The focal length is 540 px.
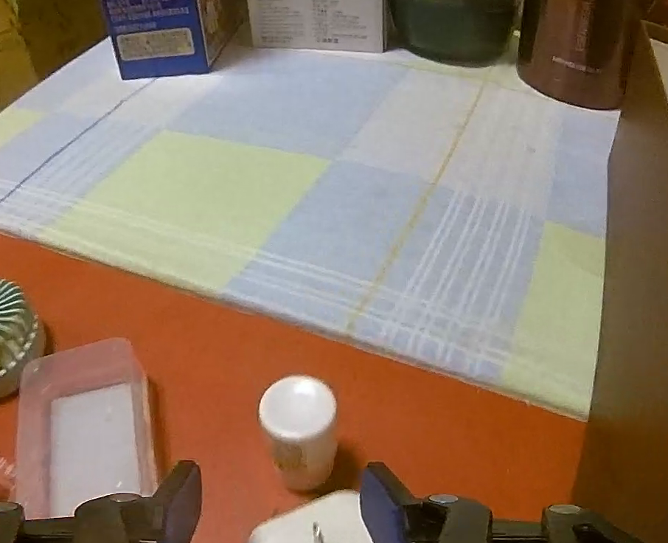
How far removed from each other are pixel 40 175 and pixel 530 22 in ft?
1.422

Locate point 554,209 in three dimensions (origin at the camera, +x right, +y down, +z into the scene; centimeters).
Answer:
(14.3, -4.3, 33.9)

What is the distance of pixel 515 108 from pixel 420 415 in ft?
0.994

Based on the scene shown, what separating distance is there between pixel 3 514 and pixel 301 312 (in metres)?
0.210

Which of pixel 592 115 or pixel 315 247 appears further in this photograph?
pixel 592 115

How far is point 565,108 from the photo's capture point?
1.447ft

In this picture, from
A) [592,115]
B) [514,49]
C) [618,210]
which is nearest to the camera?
[618,210]

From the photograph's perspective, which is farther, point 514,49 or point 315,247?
point 514,49

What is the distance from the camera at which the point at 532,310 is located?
0.917 feet

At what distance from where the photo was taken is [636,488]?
0.131 metres

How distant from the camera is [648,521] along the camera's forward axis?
112 mm

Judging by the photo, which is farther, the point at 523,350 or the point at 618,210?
the point at 618,210

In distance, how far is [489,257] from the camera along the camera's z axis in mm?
309

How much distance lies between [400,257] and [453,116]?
172 millimetres

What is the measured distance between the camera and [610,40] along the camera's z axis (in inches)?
15.87

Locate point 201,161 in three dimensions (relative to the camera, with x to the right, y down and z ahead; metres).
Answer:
(-0.093, -0.079, 0.383)

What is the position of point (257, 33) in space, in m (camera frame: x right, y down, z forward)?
(-0.071, -0.241, 0.518)

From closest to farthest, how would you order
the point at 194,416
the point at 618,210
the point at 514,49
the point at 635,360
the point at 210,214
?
the point at 635,360 < the point at 194,416 < the point at 618,210 < the point at 210,214 < the point at 514,49

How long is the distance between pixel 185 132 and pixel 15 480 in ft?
0.980

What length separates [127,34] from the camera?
46.1cm

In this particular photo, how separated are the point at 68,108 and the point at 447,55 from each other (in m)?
0.359

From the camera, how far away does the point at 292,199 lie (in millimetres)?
347

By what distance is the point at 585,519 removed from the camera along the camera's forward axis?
0.080 metres
